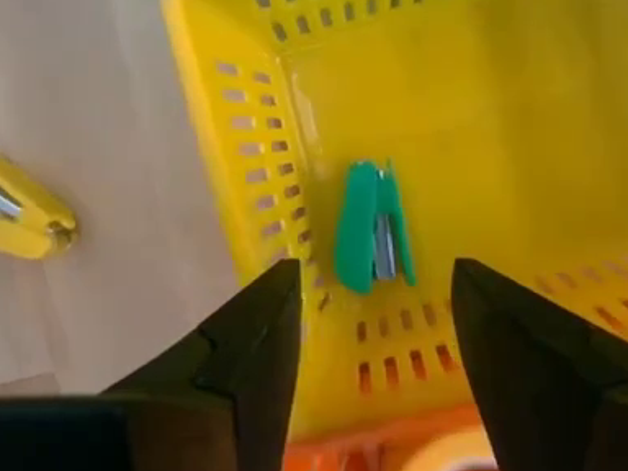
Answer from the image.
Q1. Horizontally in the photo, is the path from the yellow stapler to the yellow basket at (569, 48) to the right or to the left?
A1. right

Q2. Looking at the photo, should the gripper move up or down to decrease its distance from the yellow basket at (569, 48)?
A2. up

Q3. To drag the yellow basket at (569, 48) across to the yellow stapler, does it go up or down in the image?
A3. down

